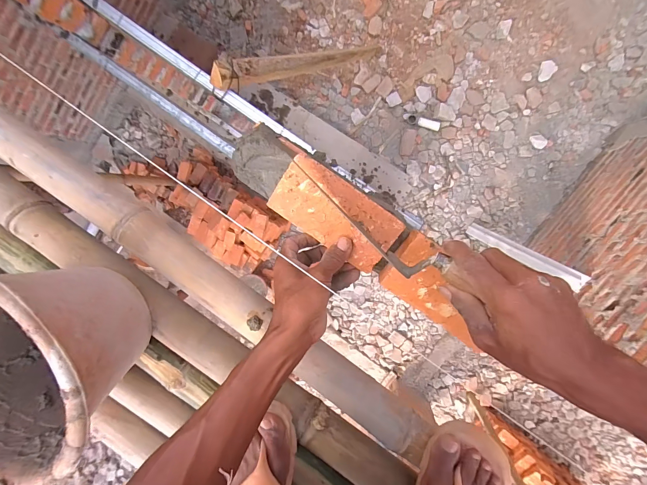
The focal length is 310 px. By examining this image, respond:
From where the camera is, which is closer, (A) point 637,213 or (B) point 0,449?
(B) point 0,449

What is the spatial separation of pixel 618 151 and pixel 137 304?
258.0 centimetres

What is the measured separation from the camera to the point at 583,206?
1851 mm

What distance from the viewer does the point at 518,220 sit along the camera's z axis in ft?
7.20

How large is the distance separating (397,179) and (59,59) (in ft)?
7.60

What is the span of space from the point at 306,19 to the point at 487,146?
158.7cm

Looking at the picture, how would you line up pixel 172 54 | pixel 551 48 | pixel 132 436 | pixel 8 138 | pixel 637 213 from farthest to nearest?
pixel 551 48
pixel 637 213
pixel 172 54
pixel 132 436
pixel 8 138

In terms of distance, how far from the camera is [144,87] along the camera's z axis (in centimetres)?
82.1

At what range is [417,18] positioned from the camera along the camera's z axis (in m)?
2.13

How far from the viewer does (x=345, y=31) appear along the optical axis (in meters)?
2.20

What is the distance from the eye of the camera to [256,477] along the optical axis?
399mm

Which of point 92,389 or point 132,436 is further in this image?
point 132,436

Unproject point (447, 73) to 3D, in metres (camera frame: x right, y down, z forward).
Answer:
(0.865, -1.178, 2.152)

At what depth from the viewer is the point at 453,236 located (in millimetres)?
2301

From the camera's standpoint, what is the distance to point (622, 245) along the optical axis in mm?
1432

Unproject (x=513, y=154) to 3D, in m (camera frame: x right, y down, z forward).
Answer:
(1.334, -0.617, 2.176)

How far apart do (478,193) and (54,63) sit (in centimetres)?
292.4

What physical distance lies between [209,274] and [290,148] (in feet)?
0.70

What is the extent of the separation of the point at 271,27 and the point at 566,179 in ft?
7.71

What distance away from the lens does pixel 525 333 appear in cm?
25.1

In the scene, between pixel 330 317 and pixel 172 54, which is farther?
pixel 330 317

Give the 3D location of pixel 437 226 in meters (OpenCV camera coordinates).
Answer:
(0.852, -0.119, 2.322)

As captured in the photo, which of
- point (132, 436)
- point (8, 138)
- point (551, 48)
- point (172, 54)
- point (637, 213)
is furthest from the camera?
point (551, 48)
